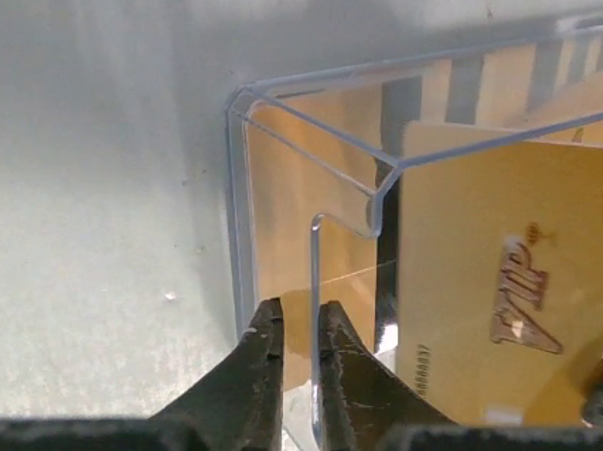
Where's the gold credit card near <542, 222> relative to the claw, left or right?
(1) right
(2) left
(1) right
